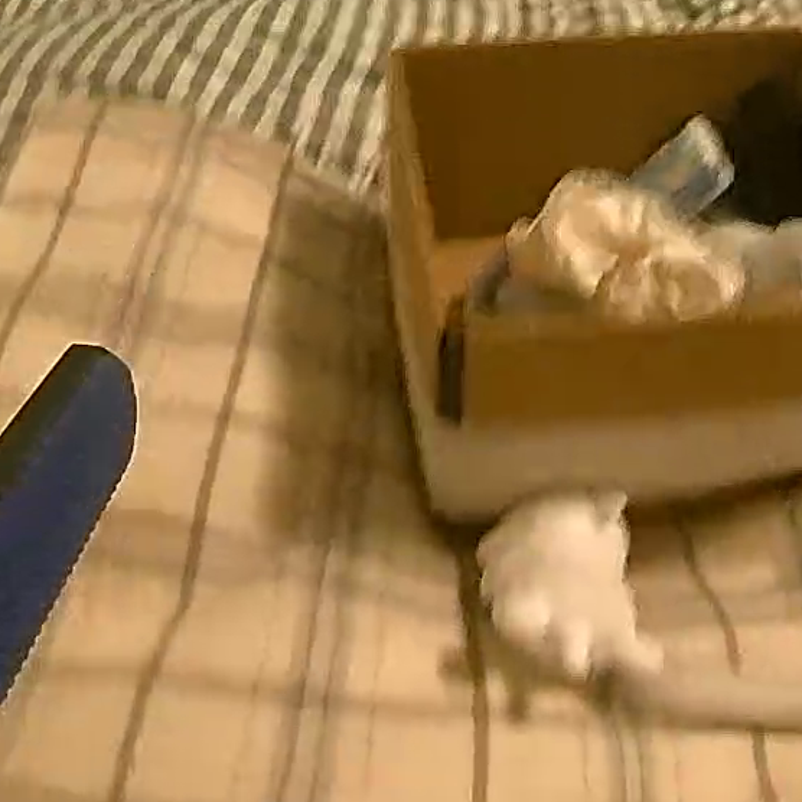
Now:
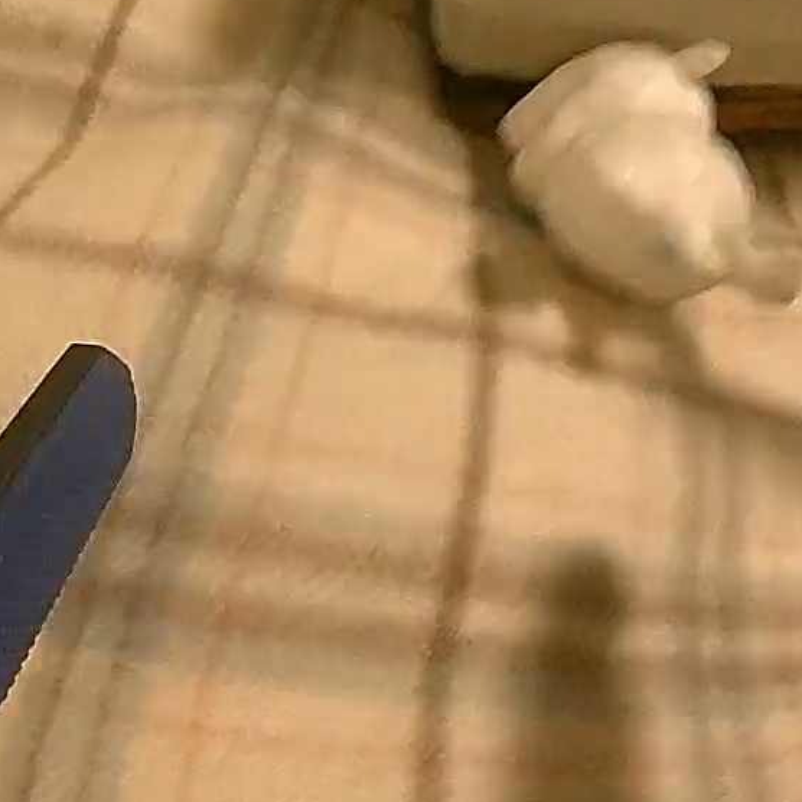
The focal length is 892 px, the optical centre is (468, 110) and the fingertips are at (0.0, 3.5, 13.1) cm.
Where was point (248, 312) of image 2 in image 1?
[331, 718]
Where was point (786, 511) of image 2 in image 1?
[684, 785]
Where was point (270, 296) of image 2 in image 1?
[343, 706]
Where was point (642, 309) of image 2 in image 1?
[583, 671]
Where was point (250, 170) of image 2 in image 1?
[317, 621]
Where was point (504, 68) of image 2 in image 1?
[477, 511]
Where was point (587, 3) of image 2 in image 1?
[532, 474]
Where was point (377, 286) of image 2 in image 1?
[410, 685]
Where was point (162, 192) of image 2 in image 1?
[264, 640]
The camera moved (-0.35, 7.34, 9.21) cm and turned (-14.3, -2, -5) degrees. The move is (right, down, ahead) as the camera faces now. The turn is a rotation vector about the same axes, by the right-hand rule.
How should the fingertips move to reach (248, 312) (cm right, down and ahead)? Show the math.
Same point in image 1: (331, 718)
Lens distortion: too large to triangulate
Depth by eye ≈ 14.5 cm
Right of the camera ≈ -3.7 cm
Down from the camera ≈ 3.4 cm
From the fingertips = (right, down, depth) - fingertips = (-3.7, 3.4, 14.5) - (0.0, 3.5, 13.1) = (-3.7, -0.1, 1.4) cm
Between the fingers? maybe
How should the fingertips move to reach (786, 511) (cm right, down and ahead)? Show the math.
Same point in image 1: (684, 785)
Lens distortion: too large to triangulate
Depth by eye ≈ 15.1 cm
Right of the camera ≈ 6.1 cm
Down from the camera ≈ 7.7 cm
From the fingertips = (right, down, depth) - fingertips = (6.1, 7.7, 15.1) - (0.0, 3.5, 13.1) = (6.1, 4.2, 2.0) cm
Between the fingers? no
